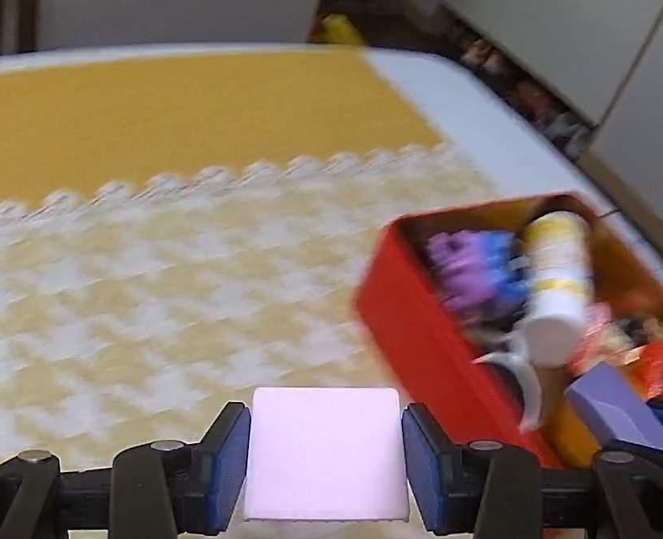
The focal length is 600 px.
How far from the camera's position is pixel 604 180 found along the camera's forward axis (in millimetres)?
2043

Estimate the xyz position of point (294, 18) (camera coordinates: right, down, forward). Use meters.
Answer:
(-0.086, -0.585, 1.326)

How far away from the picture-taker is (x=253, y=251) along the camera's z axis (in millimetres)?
361

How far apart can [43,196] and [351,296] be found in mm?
201

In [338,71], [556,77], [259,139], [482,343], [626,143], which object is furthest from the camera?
[556,77]

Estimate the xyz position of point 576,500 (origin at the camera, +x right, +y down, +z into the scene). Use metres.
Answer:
(0.042, 0.039, 0.092)

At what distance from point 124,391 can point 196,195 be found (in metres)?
0.150

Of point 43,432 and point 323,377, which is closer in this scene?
point 43,432

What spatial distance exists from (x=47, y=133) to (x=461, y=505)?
385 mm

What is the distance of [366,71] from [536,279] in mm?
304

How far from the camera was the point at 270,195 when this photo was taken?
40.0cm

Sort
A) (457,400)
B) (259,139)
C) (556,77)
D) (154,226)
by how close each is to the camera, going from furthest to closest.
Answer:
(556,77), (259,139), (154,226), (457,400)

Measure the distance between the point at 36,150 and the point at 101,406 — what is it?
199 millimetres

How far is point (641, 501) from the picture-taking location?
0.081 m

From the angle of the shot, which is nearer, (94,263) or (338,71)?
(94,263)

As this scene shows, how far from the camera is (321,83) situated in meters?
0.523

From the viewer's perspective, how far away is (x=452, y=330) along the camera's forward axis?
0.274 meters

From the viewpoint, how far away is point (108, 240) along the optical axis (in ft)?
1.099

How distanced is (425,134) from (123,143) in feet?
0.836

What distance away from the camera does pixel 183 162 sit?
1.306 feet

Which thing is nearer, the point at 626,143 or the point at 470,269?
the point at 470,269

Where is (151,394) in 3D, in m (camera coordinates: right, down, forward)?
(-0.087, 0.060, 0.277)

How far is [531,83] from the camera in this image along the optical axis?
2.315 meters
